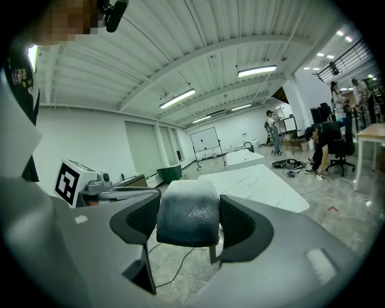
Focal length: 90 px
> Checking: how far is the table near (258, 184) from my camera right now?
It's about 20.5 inches away.
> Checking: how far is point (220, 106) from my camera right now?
It's about 177.8 inches away.
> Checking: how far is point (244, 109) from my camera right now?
It's about 176.2 inches away.
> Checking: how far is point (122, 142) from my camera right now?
It's about 92.4 inches away.
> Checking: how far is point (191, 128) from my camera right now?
It's about 204.1 inches away.
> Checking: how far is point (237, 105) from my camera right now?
It's about 174.9 inches away.
